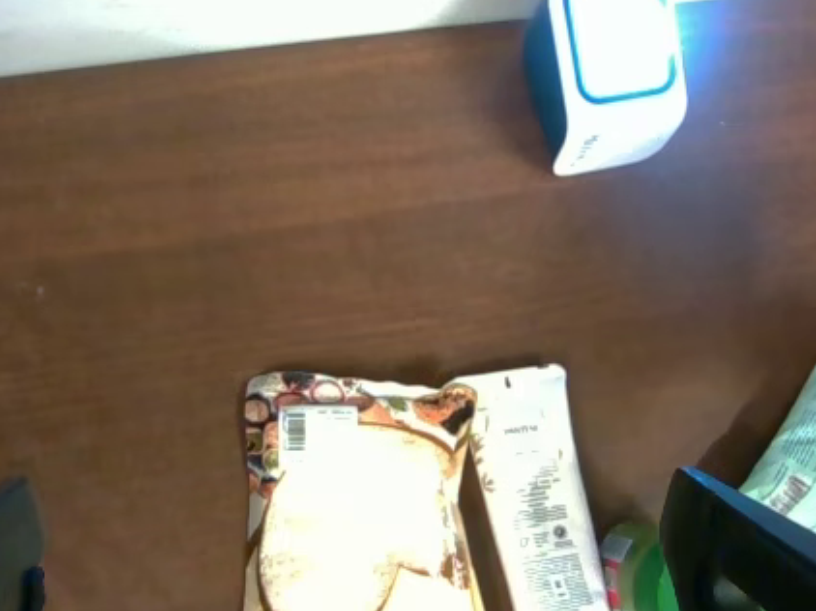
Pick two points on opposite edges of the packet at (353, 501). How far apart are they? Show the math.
True size ≈ 12.9 cm
Endpoints: (250, 501), (455, 501)
Size in pixels = 455 − 250 = 205 px
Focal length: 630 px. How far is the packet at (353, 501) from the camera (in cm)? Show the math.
Distance = focal length × true size ÷ size in pixels = 630 × 12.9 ÷ 205 = 39.6 cm
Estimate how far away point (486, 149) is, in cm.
47.9
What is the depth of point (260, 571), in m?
0.378
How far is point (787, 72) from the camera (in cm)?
51.6
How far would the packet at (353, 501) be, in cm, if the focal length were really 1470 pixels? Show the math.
Distance = focal length × true size ÷ size in pixels = 1470 × 12.9 ÷ 205 = 92.5 cm
